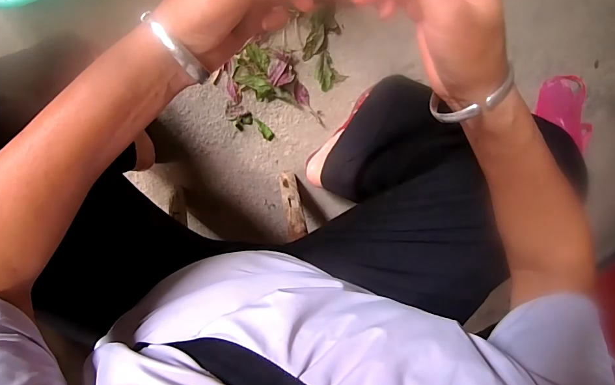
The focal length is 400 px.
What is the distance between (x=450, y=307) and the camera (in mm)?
405

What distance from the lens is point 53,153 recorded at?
0.192 metres

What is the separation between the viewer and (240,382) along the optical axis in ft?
0.620

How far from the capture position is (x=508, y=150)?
0.237 metres

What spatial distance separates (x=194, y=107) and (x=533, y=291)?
0.543 m

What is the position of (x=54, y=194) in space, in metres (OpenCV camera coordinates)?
(-0.149, 0.005, 0.201)

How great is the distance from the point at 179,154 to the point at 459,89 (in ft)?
1.738

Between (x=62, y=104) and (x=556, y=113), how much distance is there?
0.842 m

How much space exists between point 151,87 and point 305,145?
19.02 inches

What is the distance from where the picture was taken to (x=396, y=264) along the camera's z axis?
0.399m

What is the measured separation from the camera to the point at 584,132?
83.1cm

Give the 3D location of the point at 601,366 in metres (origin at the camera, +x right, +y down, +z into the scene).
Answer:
(0.191, 0.123, 0.194)

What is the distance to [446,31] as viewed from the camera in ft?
0.625

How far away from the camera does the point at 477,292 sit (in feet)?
1.292

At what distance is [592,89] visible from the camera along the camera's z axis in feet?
2.687

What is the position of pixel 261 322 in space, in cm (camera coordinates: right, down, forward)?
(-2.9, 7.9, 23.5)

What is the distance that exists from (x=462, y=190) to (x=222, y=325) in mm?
272
